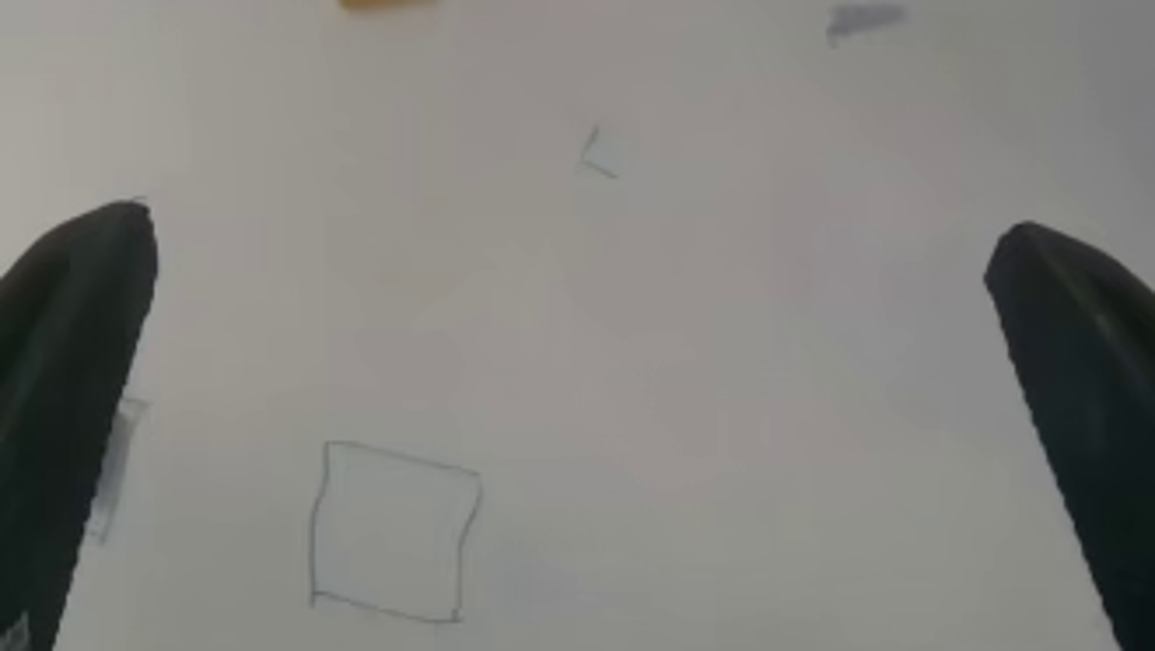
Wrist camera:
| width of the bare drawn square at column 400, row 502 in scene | 5cm |
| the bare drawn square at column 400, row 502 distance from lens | 35cm |
